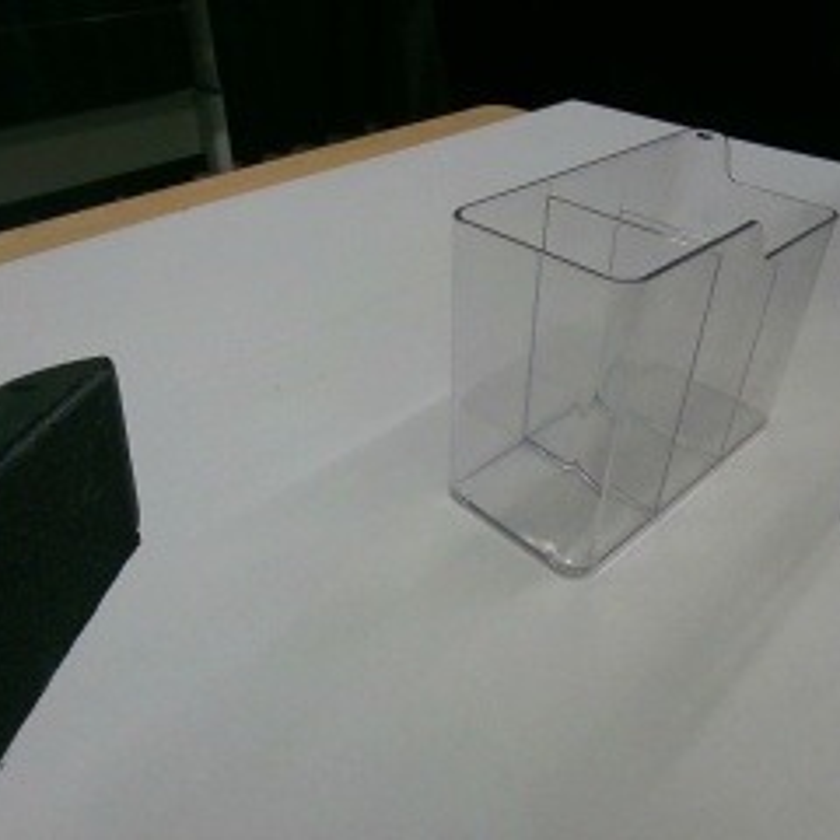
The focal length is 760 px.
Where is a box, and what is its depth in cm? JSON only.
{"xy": [621, 358], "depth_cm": 19.0}
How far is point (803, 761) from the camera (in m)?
0.189
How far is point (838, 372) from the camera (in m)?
0.335
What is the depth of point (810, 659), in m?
0.213
